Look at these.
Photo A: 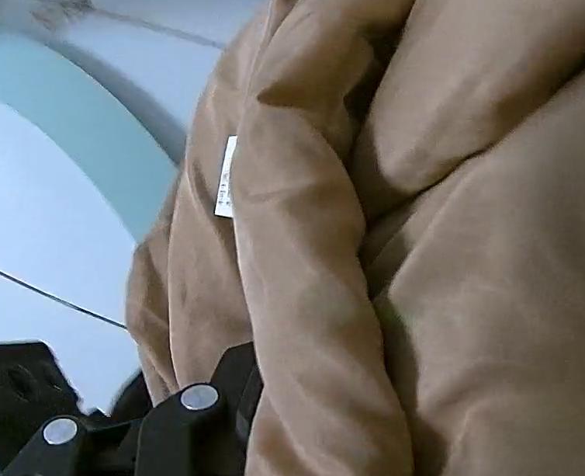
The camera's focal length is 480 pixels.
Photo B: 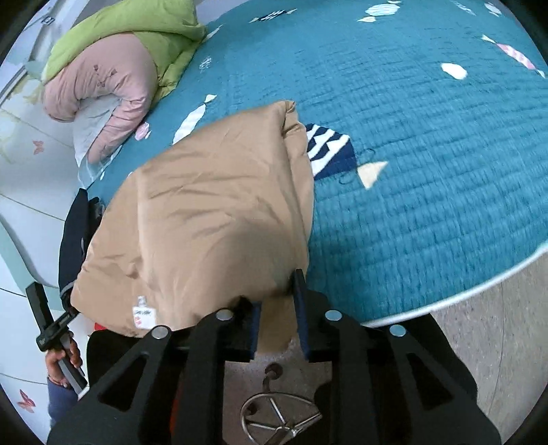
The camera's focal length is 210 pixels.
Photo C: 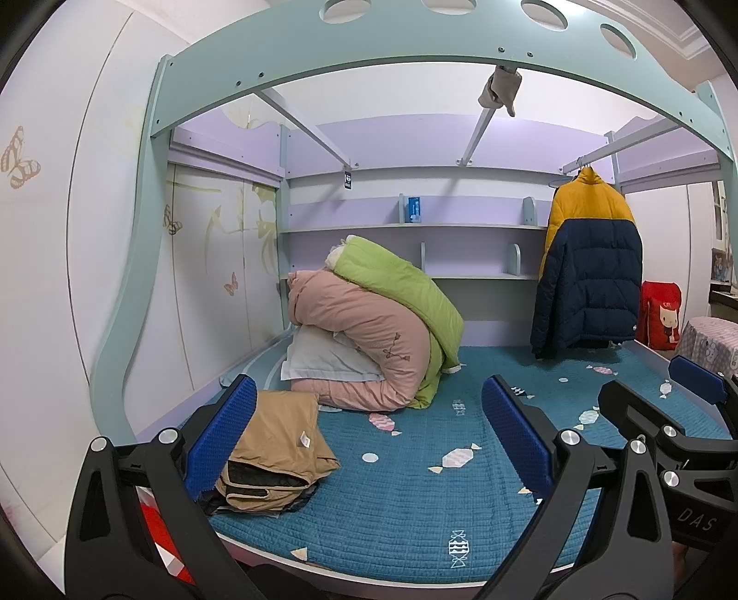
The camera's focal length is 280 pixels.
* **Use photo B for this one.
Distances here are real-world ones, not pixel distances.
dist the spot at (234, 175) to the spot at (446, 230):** 19.7 centimeters.
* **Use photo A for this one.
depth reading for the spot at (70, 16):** 63.2 centimeters.
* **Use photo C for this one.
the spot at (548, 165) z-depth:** 113.6 centimeters.
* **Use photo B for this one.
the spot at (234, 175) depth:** 17.9 centimeters.
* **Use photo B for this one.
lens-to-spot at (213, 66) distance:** 42.0 centimeters.
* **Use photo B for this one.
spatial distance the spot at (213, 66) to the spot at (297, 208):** 50.1 centimeters.
